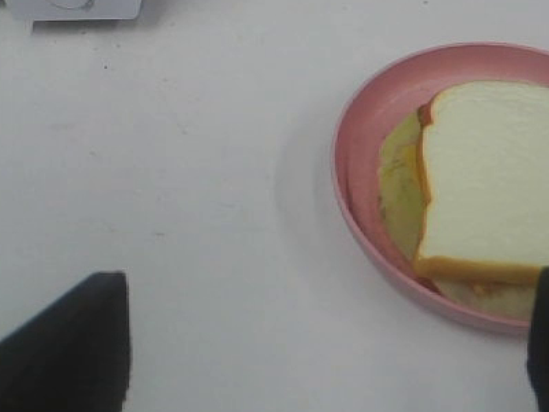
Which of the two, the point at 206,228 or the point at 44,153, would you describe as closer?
the point at 206,228

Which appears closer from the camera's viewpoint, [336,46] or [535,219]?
[535,219]

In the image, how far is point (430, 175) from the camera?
0.370 metres

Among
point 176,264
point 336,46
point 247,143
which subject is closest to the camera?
point 176,264

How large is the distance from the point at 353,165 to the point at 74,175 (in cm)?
17.8

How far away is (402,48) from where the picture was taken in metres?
0.500

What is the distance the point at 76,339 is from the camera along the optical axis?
99 millimetres

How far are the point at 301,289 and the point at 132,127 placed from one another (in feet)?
0.558

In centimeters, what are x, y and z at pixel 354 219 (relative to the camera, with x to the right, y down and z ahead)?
(4.7, 0.8, 40.2)

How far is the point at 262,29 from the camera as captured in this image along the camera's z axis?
0.522 m

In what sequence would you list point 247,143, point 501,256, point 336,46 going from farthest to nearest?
point 336,46, point 247,143, point 501,256

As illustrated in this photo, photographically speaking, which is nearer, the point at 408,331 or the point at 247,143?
the point at 408,331

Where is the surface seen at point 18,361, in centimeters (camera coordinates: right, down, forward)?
(-3.1, 1.9, 9.0)

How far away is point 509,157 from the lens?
373mm

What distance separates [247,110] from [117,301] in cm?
36.6

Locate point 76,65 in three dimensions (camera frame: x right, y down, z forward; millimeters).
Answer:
(-145, -104, 511)

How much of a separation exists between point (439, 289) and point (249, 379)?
10.9cm

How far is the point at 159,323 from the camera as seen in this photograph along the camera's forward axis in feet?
1.267

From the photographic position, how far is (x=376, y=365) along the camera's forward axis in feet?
1.186

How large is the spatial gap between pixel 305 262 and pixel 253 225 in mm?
41

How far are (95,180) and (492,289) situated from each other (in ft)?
0.823

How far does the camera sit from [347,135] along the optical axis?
427 mm

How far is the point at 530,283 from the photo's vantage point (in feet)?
1.143
